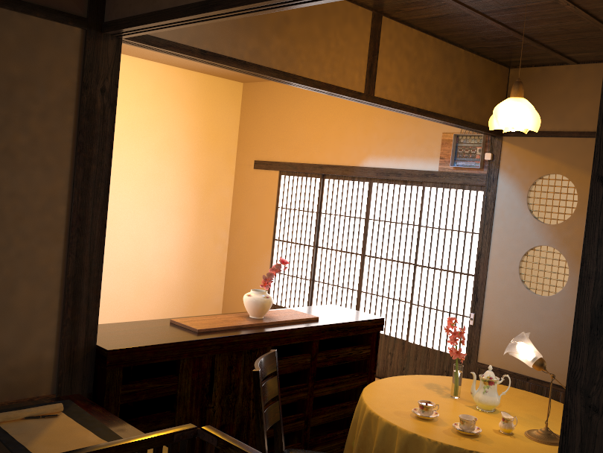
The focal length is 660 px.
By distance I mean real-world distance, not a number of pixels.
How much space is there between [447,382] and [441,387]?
0.14 meters

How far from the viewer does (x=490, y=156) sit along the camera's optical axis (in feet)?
19.2

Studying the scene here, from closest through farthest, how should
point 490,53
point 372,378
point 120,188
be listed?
point 372,378
point 490,53
point 120,188

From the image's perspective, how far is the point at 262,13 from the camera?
94.2 inches

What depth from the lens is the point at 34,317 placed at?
116 inches

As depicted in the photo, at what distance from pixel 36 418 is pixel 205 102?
18.5 feet

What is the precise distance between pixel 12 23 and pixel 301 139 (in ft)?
16.2

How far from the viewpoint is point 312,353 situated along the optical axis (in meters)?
4.19

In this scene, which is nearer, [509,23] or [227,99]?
[509,23]

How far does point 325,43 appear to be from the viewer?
13.4 feet

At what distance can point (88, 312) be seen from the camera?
10.2 ft

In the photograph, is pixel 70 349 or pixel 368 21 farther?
pixel 368 21

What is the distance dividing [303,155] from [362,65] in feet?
10.3

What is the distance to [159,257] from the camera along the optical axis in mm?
7613

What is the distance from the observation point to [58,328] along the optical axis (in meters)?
3.03

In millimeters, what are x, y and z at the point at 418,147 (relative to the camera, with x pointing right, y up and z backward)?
(1132, 768, -6418)

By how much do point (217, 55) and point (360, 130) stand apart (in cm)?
359

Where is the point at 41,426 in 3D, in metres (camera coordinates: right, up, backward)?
(-1.03, -0.79, -2.59)

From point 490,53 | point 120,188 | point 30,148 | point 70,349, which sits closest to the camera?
point 30,148

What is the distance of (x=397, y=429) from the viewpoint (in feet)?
10.8

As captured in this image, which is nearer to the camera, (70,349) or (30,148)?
(30,148)

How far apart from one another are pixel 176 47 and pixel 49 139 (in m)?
0.82

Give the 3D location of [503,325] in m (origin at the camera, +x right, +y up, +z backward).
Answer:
(1.75, -0.85, -5.78)
